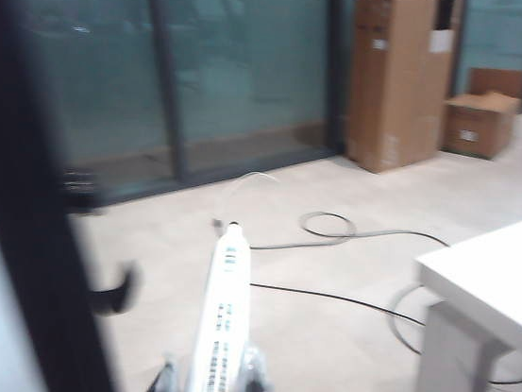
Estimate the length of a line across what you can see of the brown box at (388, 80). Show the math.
Actual size ≈ 55.1 cm
Edge pixels: (351, 78), (448, 85)
Apparent size = √((448 - 351)² + (85 - 78)²) = 97 px
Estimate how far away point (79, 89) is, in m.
2.000
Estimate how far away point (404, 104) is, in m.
2.368
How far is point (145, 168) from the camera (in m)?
2.282
